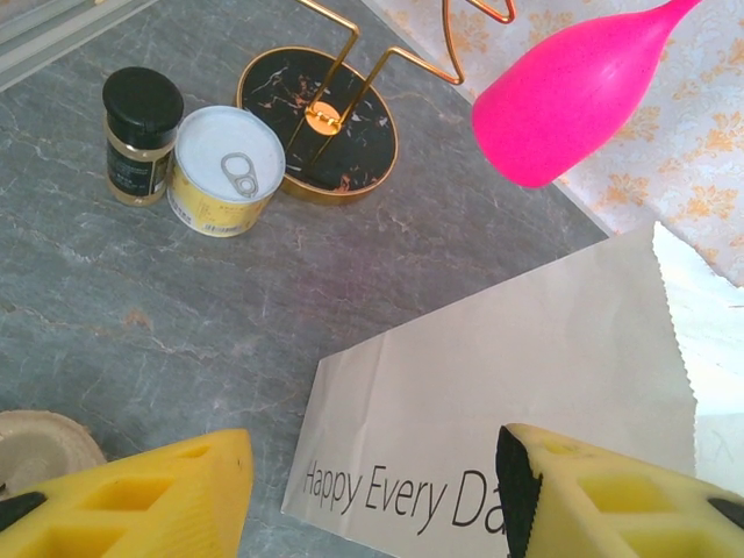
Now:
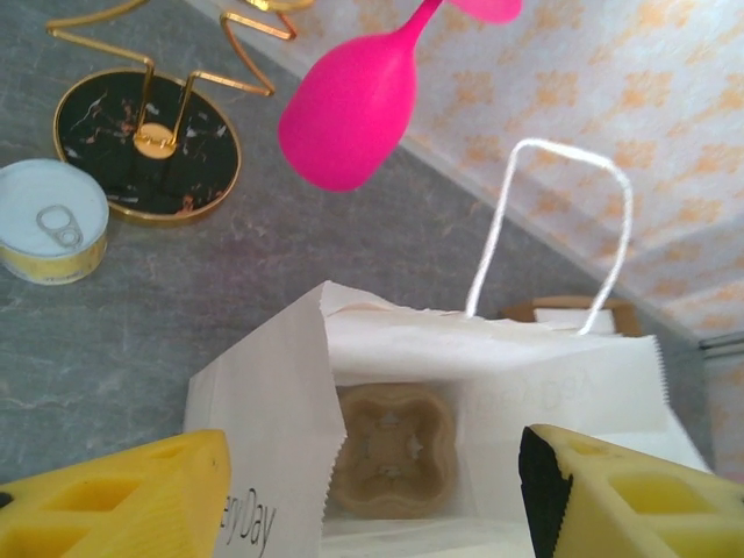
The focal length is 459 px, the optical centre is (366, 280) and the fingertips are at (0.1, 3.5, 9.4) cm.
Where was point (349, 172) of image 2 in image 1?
[541, 166]
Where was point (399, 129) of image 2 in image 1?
[619, 119]
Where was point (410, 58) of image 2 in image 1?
[665, 39]
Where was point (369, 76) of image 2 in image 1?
[612, 53]
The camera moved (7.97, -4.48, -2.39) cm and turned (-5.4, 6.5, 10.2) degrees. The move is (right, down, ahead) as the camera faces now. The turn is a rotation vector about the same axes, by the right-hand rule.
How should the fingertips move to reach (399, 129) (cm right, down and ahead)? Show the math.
In image 1: (619, 119)
Lens distortion: small
With the camera's turn undone = (619, 119) rotated by (5.4, -6.5, -10.2) degrees = (529, 40)
Disparity in x = 529 − 399 = 130 px
Pixels from centre = 529 − 366 = 163 px
Depth = (focal length × move right − pixels from centre × move ahead) / disparity = (459 × 7.97 − 163 × (-2.39)) / 130 = (3658.23 − (-389.57)) / 130 = 4047.8 / 130 = 31.1 cm
Right of the camera = (x − centre x) × depth / focal length = (399 − 366) × 31.1 / 459 = 2.2 cm
Down from the camera = (y − centre y) × depth / focal length = (129 − 280) × 31.1 / 459 = -10.2 cm
From the fingertips = (right, down, depth) − fingertips = (2.2, -10.2, 31.1) − (0.1, 3.5, 9.4) = (2.1, -13.7, 21.7) cm
Between the fingers? no
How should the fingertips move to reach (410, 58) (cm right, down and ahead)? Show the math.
In image 1: (665, 39)
Lens distortion: small
With the camera's turn undone = (665, 39) rotated by (5.4, -6.5, -10.2) degrees = (561, -48)
Disparity in x = 561 − 410 = 151 px
Pixels from centre = 561 − 366 = 195 px
Depth = (focal length × move right − pixels from centre × move ahead) / disparity = (459 × 7.97 − 195 × (-2.39)) / 151 = (3658.23 − (-466.05)) / 151 = 4124.28 / 151 = 27.3 cm
Right of the camera = (x − centre x) × depth / focal length = (410 − 366) × 27.3 / 459 = 2.6 cm
Down from the camera = (y − centre y) × depth / focal length = (58 − 280) × 27.3 / 459 = -13.2 cm
From the fingertips = (right, down, depth) − fingertips = (2.6, -13.2, 27.3) − (0.1, 3.5, 9.4) = (2.5, -16.7, 17.9) cm
Between the fingers? no
